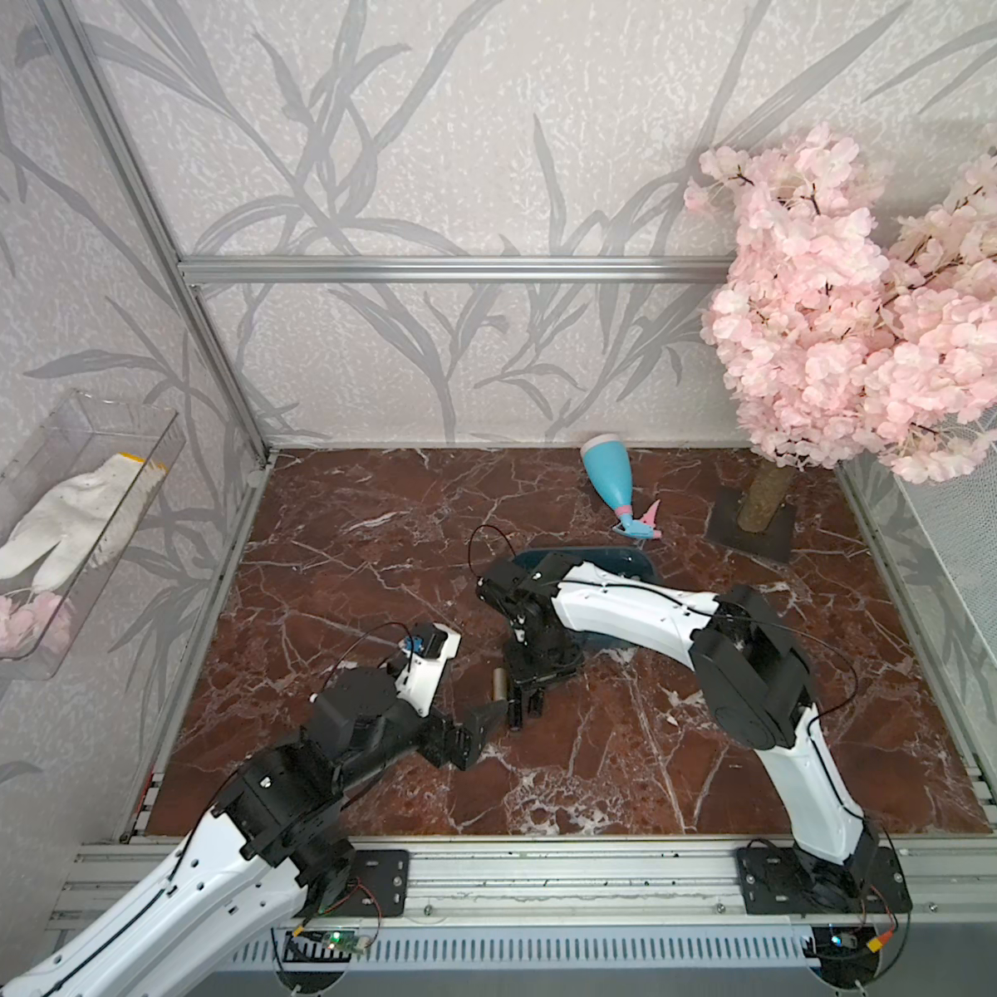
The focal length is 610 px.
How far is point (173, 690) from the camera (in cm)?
96.5
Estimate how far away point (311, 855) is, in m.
0.65
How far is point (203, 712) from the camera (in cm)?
89.3
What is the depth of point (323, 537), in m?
1.10
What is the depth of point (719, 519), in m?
1.12
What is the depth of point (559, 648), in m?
0.78
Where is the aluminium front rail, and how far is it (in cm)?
(604, 885), 76.2 cm
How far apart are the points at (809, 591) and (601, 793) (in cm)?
49.0
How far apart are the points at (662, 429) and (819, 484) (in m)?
0.32
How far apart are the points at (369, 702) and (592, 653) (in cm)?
47.3
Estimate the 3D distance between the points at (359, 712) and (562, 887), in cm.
41.5
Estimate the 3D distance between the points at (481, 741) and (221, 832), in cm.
25.5
